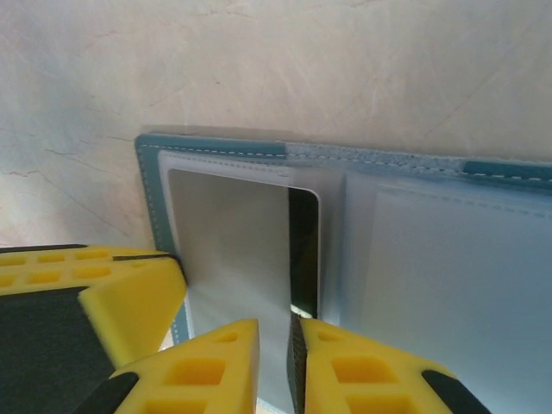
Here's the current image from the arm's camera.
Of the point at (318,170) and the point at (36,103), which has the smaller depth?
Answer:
the point at (318,170)
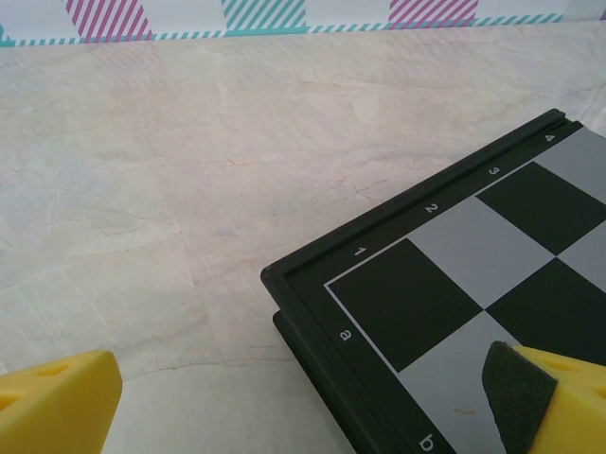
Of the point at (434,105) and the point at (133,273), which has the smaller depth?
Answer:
the point at (133,273)
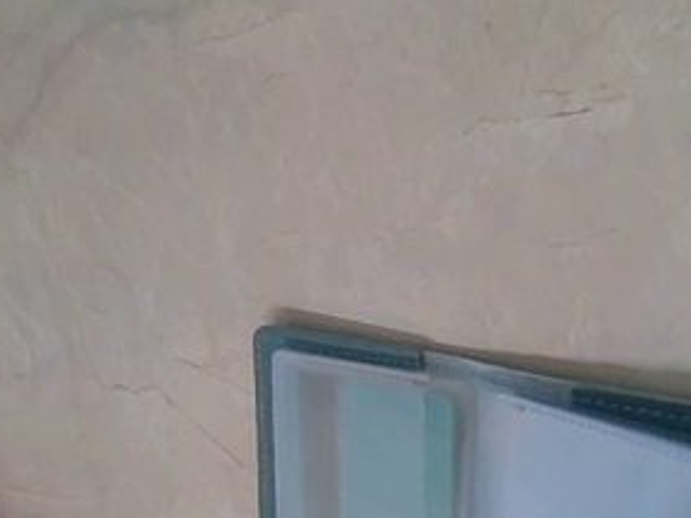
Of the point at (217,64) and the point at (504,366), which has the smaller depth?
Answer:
the point at (504,366)
